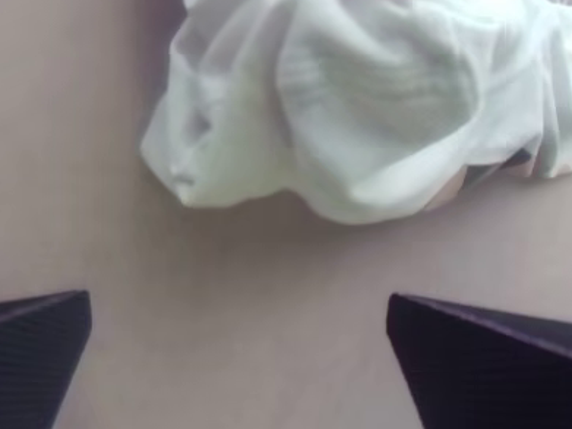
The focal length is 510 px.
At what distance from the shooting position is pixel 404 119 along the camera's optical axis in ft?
0.480

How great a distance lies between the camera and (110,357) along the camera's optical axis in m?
0.201

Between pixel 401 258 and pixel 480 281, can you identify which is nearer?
pixel 401 258

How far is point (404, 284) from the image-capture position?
0.303 metres

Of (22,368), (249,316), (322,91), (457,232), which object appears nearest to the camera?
(22,368)

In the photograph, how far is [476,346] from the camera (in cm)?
7.7

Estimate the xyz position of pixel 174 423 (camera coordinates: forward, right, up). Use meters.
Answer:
(0.233, -0.053, -0.105)

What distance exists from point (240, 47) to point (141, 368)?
0.481 ft

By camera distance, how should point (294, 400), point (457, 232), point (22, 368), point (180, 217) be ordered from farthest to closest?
point (457, 232) → point (294, 400) → point (180, 217) → point (22, 368)

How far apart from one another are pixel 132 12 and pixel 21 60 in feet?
0.143

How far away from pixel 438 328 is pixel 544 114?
9.86 inches

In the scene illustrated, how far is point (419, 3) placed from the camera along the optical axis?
12.9 centimetres

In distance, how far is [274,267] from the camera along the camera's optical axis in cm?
23.8

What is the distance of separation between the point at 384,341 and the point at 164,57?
220 mm

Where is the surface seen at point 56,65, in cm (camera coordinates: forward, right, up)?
(15.5, -7.8, 5.1)

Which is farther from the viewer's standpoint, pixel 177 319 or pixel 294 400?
pixel 294 400

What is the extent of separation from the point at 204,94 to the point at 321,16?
0.148ft

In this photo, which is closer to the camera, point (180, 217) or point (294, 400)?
point (180, 217)

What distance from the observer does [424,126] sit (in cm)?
14.9

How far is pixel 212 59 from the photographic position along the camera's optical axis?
0.146 m

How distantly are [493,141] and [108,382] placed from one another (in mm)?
213

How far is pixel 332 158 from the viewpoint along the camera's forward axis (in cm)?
14.5

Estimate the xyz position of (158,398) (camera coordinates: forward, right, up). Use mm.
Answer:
(222, -58, -88)
